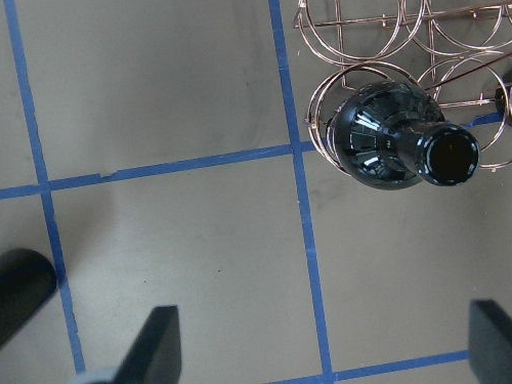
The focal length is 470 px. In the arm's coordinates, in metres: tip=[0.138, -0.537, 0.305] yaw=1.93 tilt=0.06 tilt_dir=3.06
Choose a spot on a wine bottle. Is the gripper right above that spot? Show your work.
Wine bottle: at (391, 138)
Spot straight below the gripper: (291, 187)
Offset right in the picture ≈ 0.049 m
Offset up in the picture ≈ 0.054 m
Picture right, in the arm's axes = (cos(yaw), sin(yaw)) = (cos(1.93), sin(1.93)) = (-0.352, 0.936)
Picture up, in the arm's axes = (-sin(yaw), cos(yaw)) = (-0.936, -0.352)
Move = offset right × picture right + offset up × picture up = 0.049 × (-0.352, 0.936) + 0.054 × (-0.936, -0.352) = (-0.068, 0.027) m
Target = tip + move = (0.138, -0.537) + (-0.068, 0.027) = (0.070, -0.510) m
Length of the move = √((-0.068)² + 0.027²) = 0.073 m
Lined up (within 0.02 m)? 0.073 ≥ 0.02, so no
